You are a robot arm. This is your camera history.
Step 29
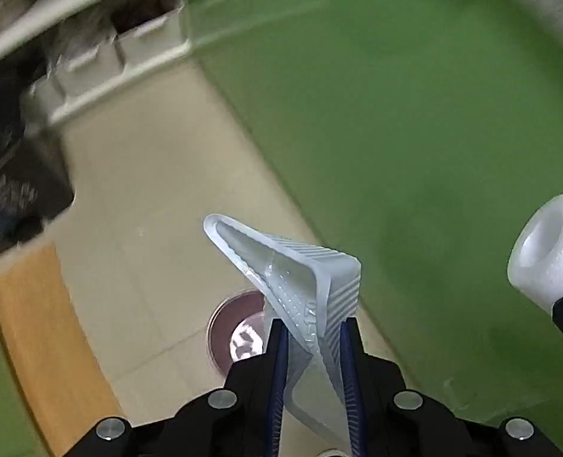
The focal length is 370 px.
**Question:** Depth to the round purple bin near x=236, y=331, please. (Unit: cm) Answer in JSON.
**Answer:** {"answer_cm": 81.8}

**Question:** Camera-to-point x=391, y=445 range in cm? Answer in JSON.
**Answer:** {"answer_cm": 6.6}

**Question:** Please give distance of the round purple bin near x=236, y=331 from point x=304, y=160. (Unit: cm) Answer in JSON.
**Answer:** {"answer_cm": 41.4}

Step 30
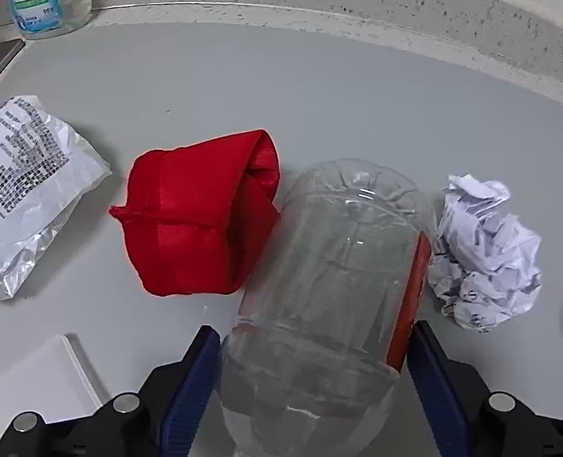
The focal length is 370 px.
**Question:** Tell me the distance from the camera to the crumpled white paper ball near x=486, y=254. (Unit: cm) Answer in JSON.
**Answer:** {"answer_cm": 12.6}

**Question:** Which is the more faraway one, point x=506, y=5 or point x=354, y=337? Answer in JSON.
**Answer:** {"answer": "point x=506, y=5"}

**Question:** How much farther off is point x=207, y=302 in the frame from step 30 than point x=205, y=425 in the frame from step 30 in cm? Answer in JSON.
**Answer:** {"answer_cm": 2.6}

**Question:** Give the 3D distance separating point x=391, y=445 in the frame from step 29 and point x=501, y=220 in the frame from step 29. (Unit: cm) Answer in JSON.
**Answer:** {"answer_cm": 30.8}

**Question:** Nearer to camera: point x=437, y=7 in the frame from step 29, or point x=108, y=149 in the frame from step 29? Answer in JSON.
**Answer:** {"answer": "point x=437, y=7 in the frame from step 29"}

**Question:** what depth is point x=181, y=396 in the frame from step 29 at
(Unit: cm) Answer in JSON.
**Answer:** {"answer_cm": 78.2}

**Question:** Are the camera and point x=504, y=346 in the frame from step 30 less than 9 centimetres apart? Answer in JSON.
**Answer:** {"answer": false}

